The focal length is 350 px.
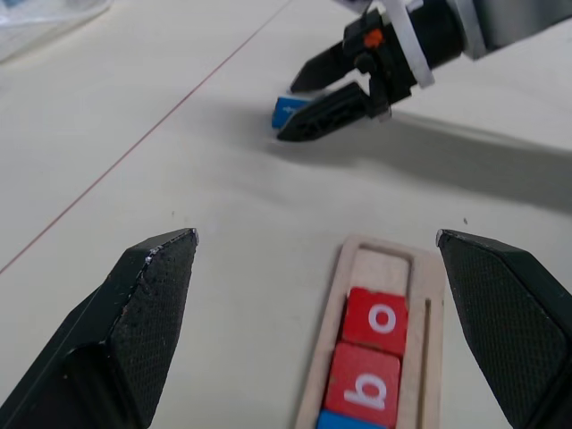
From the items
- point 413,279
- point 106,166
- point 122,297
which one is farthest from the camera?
point 106,166

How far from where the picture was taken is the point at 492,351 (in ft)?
0.249

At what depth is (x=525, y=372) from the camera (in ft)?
0.216

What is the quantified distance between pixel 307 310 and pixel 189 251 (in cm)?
10.1

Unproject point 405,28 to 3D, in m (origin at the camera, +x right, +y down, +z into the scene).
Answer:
(0.070, -0.110, 0.204)

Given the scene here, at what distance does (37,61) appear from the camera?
0.328 metres

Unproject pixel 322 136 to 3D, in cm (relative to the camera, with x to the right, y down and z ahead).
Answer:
(2.7, -5.9, 26.0)

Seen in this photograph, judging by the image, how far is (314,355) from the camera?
169 millimetres

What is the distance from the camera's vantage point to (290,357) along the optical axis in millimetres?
167

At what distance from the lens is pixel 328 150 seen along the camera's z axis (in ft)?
0.840

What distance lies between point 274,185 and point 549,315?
185mm

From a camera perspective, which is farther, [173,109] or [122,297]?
[173,109]

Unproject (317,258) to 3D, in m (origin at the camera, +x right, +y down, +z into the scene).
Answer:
(0.018, 0.024, 0.202)

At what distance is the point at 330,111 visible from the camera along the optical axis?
0.243 m

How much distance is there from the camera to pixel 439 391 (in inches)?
6.32

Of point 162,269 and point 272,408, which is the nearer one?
point 162,269

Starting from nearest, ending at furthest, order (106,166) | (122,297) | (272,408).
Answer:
1. (122,297)
2. (272,408)
3. (106,166)

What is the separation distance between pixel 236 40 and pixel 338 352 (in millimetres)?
321

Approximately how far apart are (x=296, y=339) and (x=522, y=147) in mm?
231

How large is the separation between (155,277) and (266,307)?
0.114 metres

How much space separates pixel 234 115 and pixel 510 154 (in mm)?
213

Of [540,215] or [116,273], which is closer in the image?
[116,273]

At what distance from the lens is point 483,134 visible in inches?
10.85
